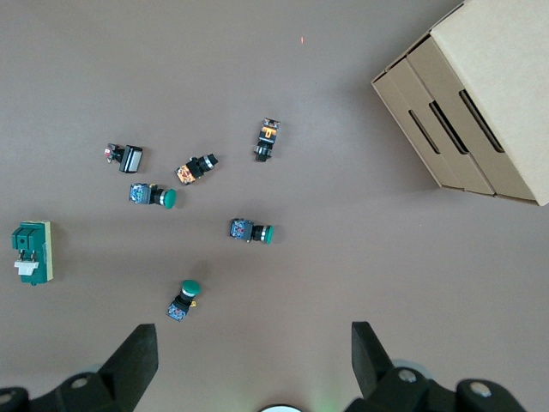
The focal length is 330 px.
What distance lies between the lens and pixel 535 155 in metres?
0.373

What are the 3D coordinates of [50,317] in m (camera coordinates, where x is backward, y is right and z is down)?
(-0.683, -0.471, 0.228)

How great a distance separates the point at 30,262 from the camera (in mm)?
623

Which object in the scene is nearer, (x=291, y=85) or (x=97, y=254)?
(x=291, y=85)

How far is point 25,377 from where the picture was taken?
0.703 m

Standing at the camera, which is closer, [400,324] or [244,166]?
[244,166]

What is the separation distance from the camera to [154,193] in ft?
2.027

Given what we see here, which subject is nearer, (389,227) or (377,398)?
(377,398)

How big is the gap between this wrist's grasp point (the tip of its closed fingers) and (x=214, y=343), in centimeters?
58.0

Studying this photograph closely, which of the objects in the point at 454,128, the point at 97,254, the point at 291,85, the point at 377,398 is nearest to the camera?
the point at 377,398

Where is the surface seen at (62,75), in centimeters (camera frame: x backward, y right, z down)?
(-61.1, -39.8, -24.4)

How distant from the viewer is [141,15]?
59.3 centimetres

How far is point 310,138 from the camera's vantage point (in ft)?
2.037

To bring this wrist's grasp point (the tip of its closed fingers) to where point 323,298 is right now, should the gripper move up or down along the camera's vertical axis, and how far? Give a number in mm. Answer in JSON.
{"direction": "down", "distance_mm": 123}

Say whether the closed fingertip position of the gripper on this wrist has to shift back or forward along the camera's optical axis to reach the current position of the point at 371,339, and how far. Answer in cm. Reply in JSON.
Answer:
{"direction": "back", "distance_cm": 3.5}

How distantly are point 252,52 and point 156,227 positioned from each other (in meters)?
0.376

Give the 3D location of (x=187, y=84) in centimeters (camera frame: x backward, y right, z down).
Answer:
(-61.0, -16.4, -22.6)

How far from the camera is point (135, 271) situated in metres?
0.666

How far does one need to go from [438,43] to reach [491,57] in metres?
0.060

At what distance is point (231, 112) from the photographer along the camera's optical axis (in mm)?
616

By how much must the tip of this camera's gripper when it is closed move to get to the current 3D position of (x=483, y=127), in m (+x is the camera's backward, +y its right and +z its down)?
(-0.221, 0.253, -0.153)

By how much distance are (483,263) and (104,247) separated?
75.4 cm

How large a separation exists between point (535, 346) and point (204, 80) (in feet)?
2.768

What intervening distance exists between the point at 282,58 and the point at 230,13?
0.402ft

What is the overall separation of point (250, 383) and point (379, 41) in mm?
719

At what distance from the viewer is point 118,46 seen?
60.2 centimetres

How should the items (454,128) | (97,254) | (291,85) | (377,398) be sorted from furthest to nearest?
1. (97,254)
2. (291,85)
3. (454,128)
4. (377,398)
